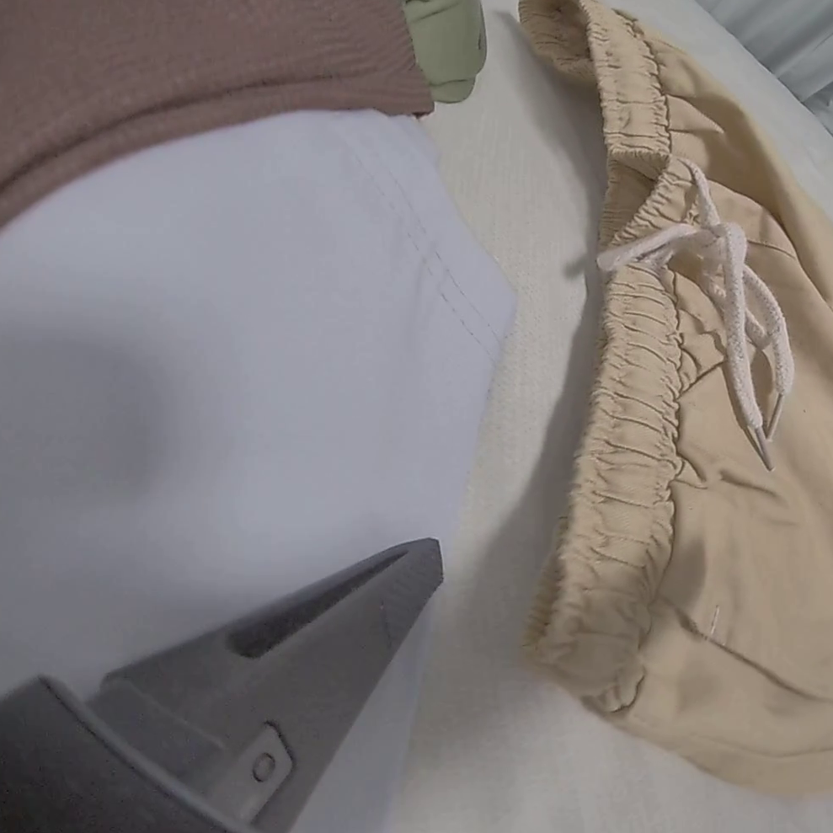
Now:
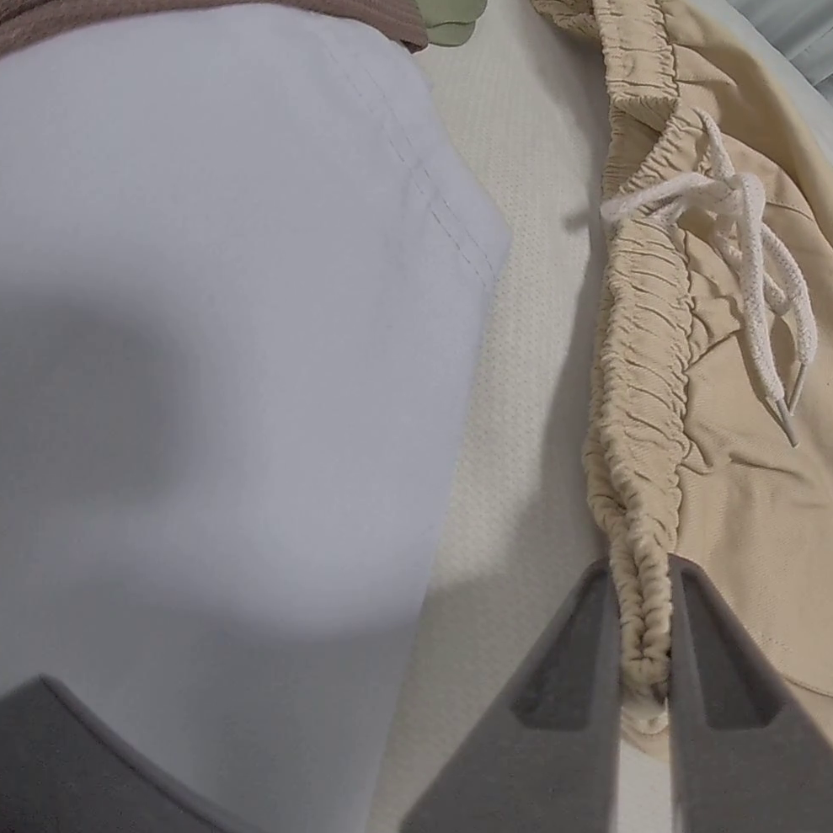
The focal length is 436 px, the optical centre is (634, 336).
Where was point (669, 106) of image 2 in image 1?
[661, 161]
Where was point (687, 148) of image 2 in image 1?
[677, 200]
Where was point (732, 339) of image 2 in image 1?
[717, 370]
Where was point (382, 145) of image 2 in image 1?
[409, 232]
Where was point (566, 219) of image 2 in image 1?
[565, 268]
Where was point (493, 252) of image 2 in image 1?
[504, 312]
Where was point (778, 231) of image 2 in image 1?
[760, 270]
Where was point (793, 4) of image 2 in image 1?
[781, 21]
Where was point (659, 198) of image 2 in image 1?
[650, 248]
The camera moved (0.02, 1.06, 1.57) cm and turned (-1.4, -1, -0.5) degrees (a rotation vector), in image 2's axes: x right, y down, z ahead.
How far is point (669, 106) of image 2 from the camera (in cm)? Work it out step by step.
In image 1: (661, 161)
Lens distortion: too large to triangulate
Depth by eye ≈ 14.8 cm
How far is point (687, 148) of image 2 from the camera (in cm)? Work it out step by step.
In image 1: (677, 200)
Lens distortion: too large to triangulate
Depth by eye ≈ 14.2 cm
